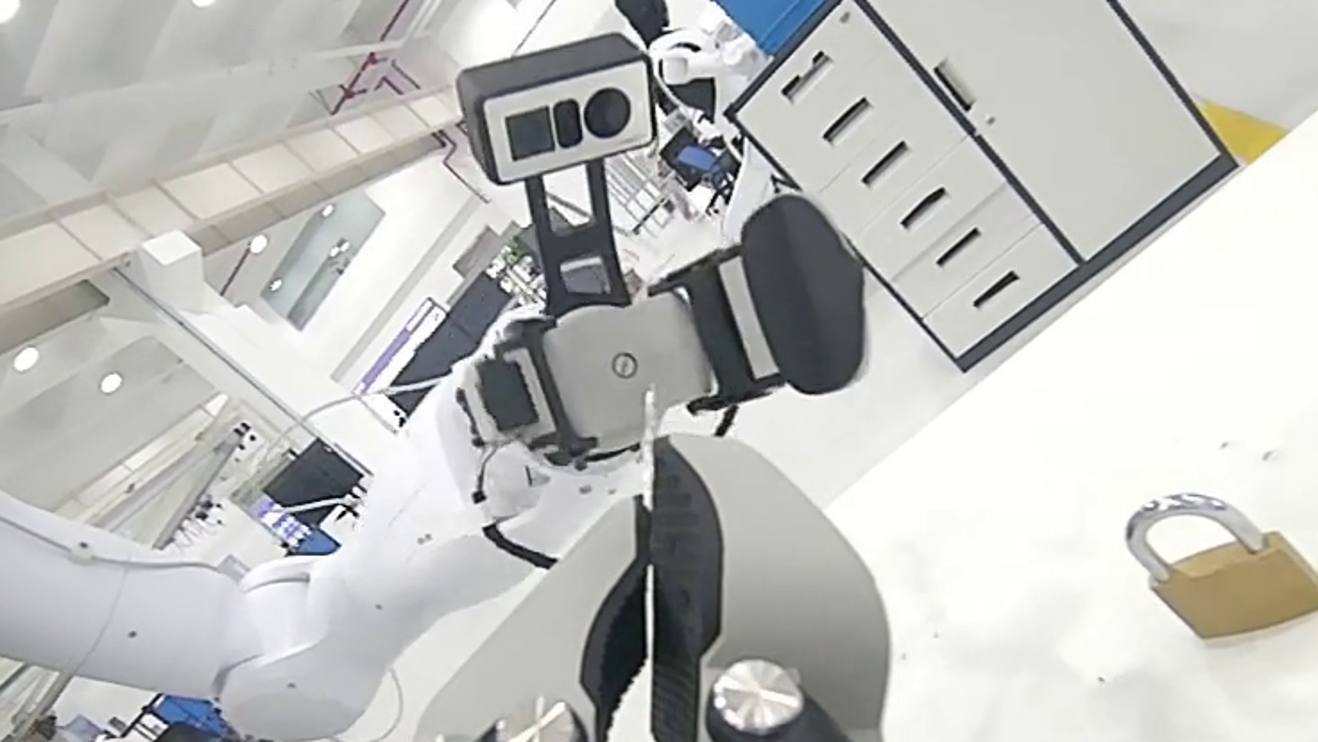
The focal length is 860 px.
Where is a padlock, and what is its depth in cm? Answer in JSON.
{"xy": [1223, 570], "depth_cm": 27.9}
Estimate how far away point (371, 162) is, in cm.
589.5
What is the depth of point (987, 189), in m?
1.870
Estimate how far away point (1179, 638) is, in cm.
30.8
